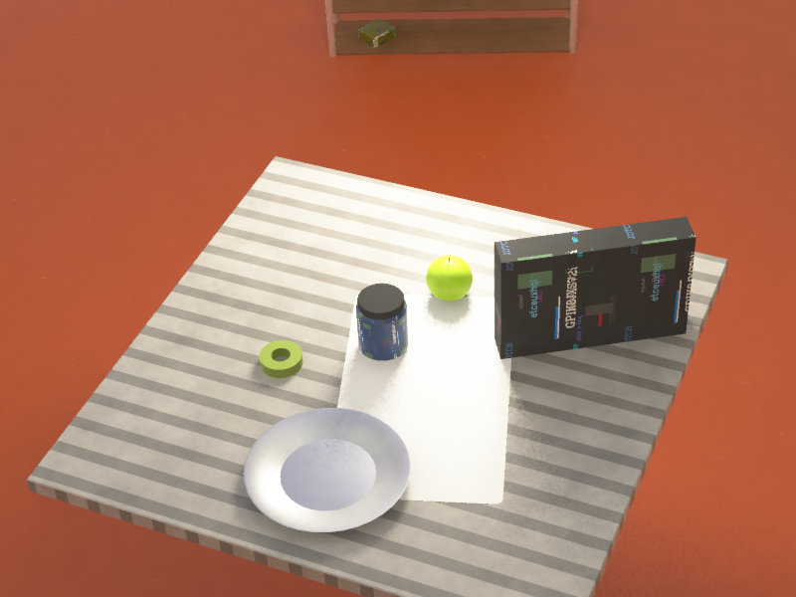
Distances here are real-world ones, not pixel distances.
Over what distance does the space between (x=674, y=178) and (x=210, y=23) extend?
4.868 ft

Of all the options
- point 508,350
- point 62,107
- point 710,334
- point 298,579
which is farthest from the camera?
point 62,107

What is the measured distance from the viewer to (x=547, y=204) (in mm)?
4138

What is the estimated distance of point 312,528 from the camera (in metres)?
2.428

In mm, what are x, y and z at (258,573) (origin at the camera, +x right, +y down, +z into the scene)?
(-279, 549, 3299)

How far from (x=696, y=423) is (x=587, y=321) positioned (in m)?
0.971

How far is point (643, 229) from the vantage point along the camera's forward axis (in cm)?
261.4

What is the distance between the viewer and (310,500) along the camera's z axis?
248.7 centimetres

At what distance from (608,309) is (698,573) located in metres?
0.827

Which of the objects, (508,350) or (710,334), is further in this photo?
(710,334)

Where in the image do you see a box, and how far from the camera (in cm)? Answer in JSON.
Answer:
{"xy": [592, 287], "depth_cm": 263.0}

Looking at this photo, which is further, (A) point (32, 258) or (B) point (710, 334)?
(A) point (32, 258)

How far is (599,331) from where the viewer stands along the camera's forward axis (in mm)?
2698

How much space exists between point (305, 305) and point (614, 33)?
85.68 inches

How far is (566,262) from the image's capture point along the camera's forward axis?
2.586 m

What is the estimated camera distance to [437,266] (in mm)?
2779

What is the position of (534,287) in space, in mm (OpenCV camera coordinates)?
(216, -18, 2610)

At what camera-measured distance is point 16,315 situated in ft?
12.801
